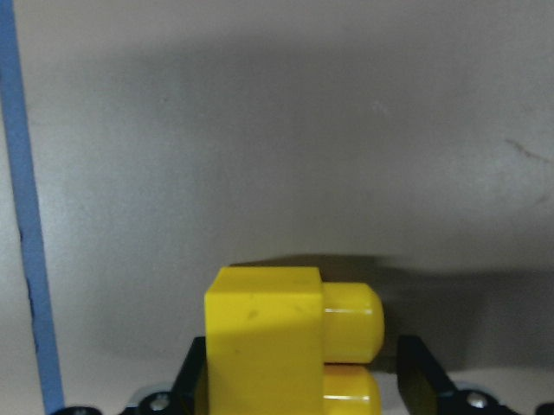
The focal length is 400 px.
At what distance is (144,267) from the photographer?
0.161m

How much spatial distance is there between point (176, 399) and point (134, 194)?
7.9cm

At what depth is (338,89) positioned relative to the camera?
145mm

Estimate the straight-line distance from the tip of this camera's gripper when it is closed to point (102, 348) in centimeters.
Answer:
8.6

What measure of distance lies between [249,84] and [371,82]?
4.4 centimetres

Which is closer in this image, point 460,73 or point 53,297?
point 460,73

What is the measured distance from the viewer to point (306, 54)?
0.472 ft

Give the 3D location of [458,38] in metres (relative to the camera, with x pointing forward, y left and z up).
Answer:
(0.139, -0.062, 0.059)

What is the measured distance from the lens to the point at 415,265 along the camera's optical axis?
15.1 cm

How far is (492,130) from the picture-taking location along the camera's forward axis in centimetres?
14.2

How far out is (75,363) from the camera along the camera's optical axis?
0.169m

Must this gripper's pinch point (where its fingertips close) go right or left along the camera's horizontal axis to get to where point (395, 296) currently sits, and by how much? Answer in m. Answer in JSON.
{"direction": "right", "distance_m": 0.032}

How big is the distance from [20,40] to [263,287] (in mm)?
132

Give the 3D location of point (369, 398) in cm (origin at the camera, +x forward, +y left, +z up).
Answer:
(13.3, -3.0, -6.3)

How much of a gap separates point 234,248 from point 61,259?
72 millimetres

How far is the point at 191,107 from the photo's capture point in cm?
15.0

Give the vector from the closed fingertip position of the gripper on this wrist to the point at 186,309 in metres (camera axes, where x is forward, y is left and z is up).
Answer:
(0.001, 0.050, 0.017)

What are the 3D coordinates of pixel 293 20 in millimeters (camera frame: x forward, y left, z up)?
(143, -5, 67)

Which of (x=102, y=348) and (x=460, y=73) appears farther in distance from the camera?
(x=102, y=348)

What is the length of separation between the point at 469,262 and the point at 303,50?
0.099 m

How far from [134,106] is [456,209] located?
0.126 m

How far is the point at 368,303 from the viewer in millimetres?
134

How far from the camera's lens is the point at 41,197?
0.161 m

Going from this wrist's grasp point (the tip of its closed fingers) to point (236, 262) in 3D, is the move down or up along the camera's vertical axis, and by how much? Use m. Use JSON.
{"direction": "up", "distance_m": 0.037}
